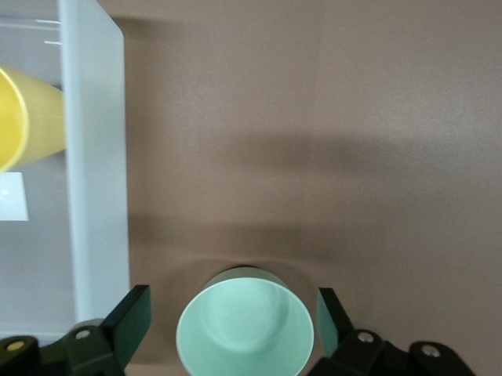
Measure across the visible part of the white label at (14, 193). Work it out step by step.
Physical span ≈ 4.6 cm
Opposite edges: (14, 172), (14, 221)
Span in pixels = 221 - 172 = 49 px
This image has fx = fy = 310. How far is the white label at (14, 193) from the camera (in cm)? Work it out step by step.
Depth = focal length · physical span / span in pixels = 310 · 4.6 / 49 = 29.1 cm
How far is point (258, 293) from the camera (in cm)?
30.3
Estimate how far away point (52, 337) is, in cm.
30.7
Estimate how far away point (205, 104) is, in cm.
26.5
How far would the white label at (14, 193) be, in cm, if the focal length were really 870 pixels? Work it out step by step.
Depth = focal length · physical span / span in pixels = 870 · 4.6 / 49 = 81.7 cm
